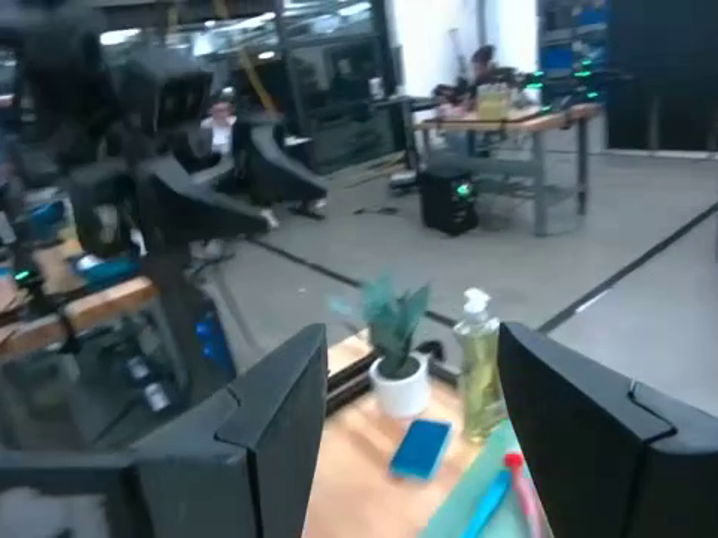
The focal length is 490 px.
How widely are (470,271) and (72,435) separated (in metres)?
2.392

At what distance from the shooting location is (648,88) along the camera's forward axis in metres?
4.538

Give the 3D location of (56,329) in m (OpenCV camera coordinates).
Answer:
(-0.903, 0.181, 1.479)

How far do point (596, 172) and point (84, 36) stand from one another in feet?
16.785

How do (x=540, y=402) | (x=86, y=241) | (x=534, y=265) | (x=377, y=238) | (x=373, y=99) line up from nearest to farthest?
(x=540, y=402)
(x=86, y=241)
(x=534, y=265)
(x=377, y=238)
(x=373, y=99)

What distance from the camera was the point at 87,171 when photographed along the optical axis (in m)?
0.290

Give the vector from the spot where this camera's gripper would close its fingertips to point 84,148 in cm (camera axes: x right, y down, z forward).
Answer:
(-20.9, -10.3, 24.0)

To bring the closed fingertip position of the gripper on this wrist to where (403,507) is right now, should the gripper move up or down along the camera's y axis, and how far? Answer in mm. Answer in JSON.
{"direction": "down", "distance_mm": 307}

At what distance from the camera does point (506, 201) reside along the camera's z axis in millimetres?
4094

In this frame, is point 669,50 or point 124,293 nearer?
point 124,293

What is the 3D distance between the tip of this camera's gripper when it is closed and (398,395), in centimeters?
72.6

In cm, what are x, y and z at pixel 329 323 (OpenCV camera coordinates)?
(-17.1, 32.7, 294.7)

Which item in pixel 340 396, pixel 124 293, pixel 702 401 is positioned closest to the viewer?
pixel 340 396

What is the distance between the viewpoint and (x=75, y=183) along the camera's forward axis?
0.276 m

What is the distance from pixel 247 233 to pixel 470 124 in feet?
11.633

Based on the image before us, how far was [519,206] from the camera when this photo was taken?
161.39 inches

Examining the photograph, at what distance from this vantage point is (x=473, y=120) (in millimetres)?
3567

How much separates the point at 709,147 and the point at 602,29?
1513 mm

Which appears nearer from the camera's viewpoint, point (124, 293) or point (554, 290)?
point (124, 293)

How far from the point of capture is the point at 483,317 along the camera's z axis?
676 millimetres

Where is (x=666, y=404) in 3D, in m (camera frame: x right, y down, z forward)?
(0.044, 0.019, 0.067)

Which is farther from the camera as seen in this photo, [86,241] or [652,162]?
[652,162]

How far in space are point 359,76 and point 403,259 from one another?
2.854 m

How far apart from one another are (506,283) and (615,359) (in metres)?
0.957

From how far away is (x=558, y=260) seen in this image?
316.0 cm

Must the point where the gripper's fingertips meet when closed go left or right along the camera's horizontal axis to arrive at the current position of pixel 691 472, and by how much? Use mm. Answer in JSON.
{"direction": "right", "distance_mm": 21}

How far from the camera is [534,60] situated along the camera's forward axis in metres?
4.677
